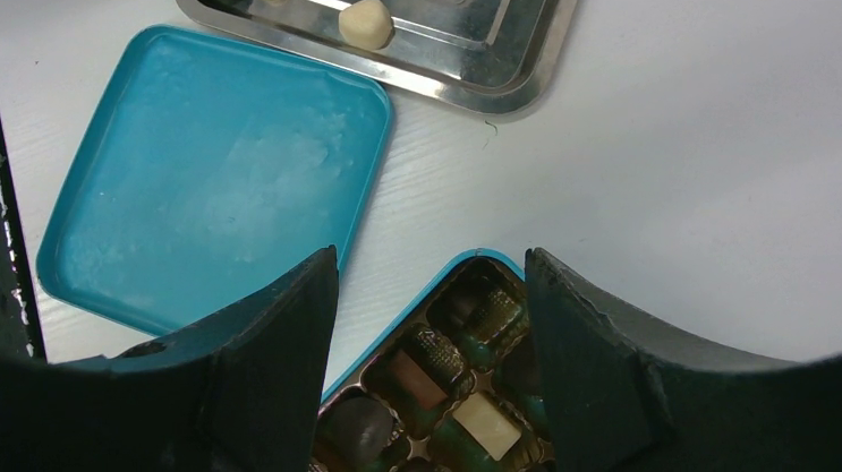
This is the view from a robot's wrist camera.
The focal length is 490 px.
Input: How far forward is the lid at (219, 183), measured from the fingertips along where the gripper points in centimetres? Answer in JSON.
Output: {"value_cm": 12.0}
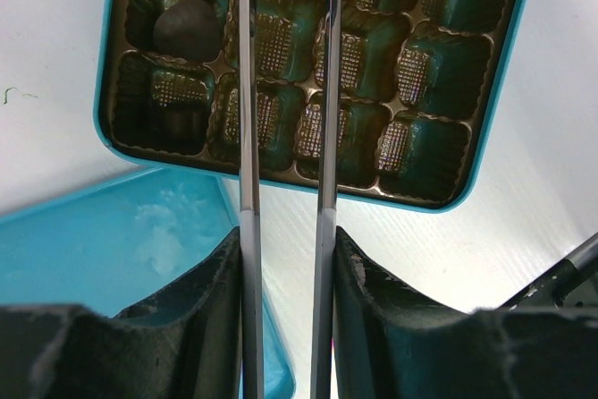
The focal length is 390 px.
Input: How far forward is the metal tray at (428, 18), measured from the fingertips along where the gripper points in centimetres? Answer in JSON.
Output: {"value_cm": 10.9}
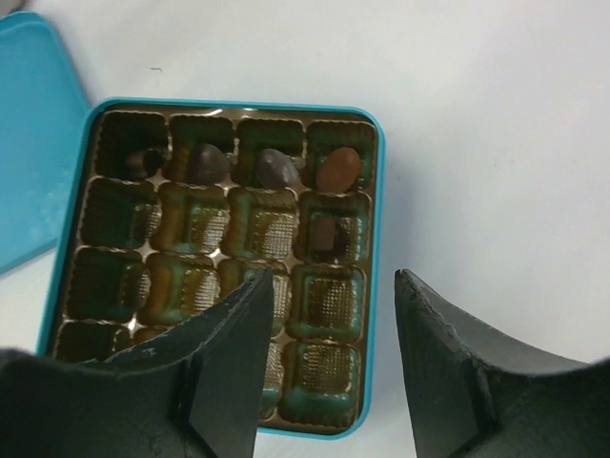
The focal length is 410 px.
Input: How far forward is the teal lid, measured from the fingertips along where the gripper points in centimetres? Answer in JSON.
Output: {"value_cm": 19.1}
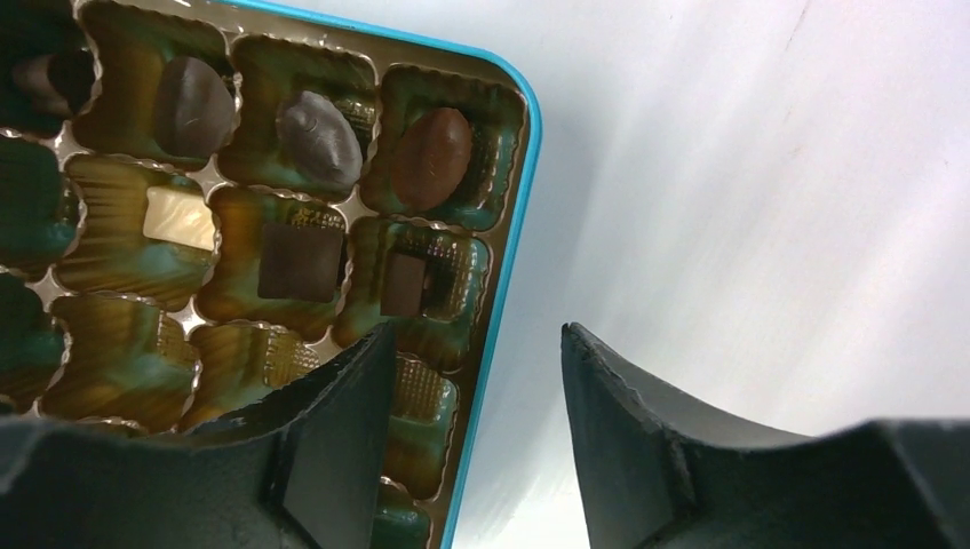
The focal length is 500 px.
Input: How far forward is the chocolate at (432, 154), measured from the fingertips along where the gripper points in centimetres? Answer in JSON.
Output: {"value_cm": 4.9}
